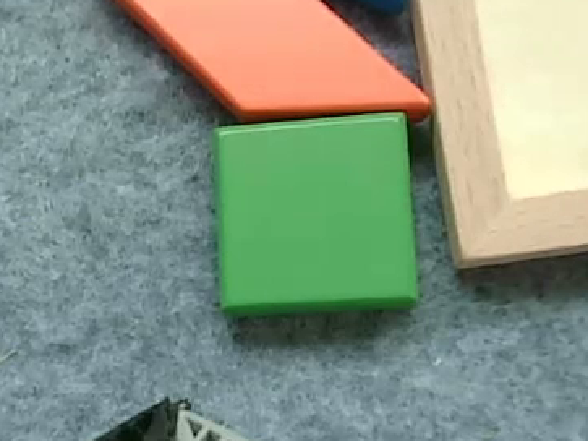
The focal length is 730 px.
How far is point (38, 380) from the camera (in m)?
0.145
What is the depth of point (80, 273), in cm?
14.6
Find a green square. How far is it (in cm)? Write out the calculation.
Location: (315, 190)
Edges: (219, 218), (412, 209)
Size in the image = sqrt((412 - 219)^2 + (218 - 209)^2) = 193 px
True size: about 3.4 cm
Depth = focal length * true size / size in the image = 730 * 3.4 / 193 = 12.9 cm
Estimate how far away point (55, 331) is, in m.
0.145
